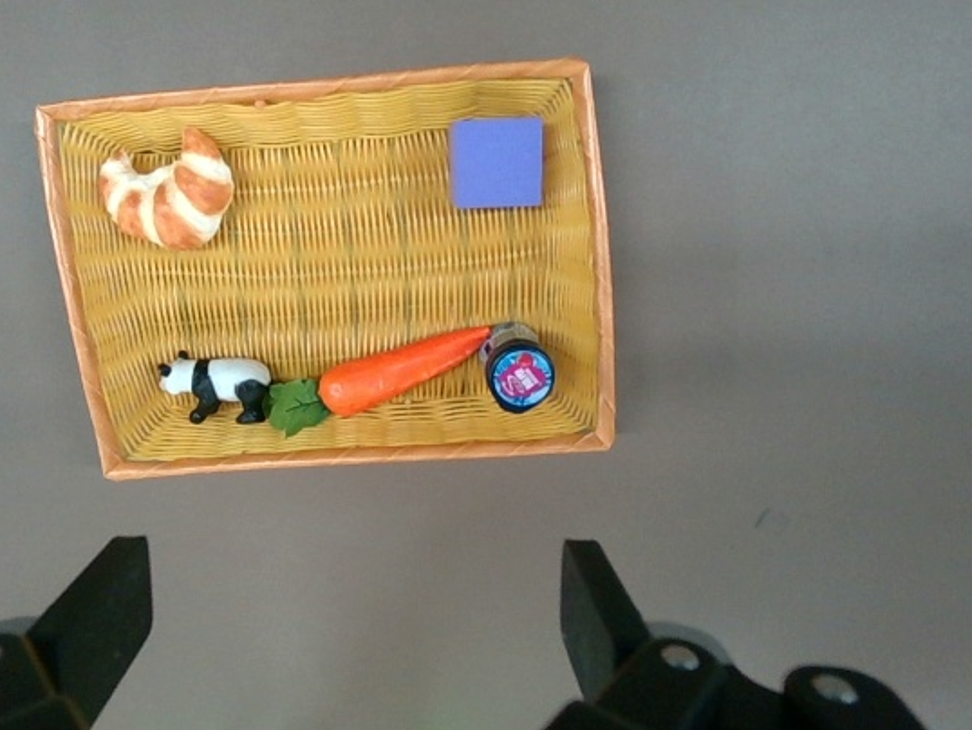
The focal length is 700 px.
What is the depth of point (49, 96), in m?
0.551
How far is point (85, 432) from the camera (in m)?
0.599
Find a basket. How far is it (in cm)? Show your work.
Position in the image: (344, 255)
Endpoints: (65, 298), (607, 251)
Size in the image = sqrt((607 - 65)^2 + (298 - 251)^2) = 544 px
Physical size ≈ 39.3 cm
Distance = focal length * physical size / size in the image = 700 * 39.3 / 544 = 50.6 cm
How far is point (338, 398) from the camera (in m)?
0.547
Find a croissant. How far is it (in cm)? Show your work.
Position in the image: (174, 205)
Endpoints: (110, 215), (230, 174)
Size in the image = sqrt((230 - 110)^2 + (215 - 174)^2) = 127 px
Physical size ≈ 9.5 cm
Distance = focal length * physical size / size in the image = 700 * 9.5 / 127 = 52.4 cm
